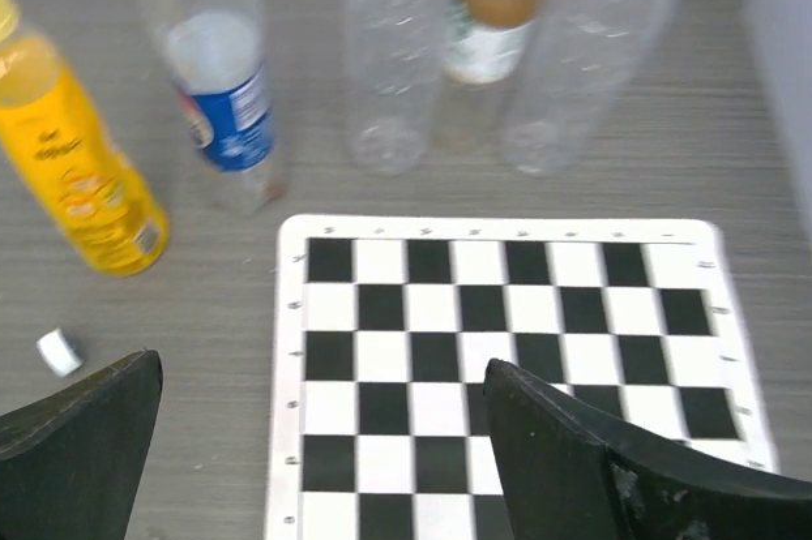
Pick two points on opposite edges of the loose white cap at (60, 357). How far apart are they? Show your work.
Real span ≈ 3.2 cm
Opposite edges: (44, 334), (70, 372)
Apparent span = sqrt((70 - 44)^2 + (372 - 334)^2) = 46 px
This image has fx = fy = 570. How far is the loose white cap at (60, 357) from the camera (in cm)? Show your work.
Depth = focal length * real span / apparent span = 570 * 3.2 / 46 = 39.7 cm
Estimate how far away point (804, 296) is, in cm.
41.7
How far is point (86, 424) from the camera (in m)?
0.109
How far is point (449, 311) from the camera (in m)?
0.413
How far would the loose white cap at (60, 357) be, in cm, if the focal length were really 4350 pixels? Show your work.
Depth = focal length * real span / apparent span = 4350 * 3.2 / 46 = 302.6 cm
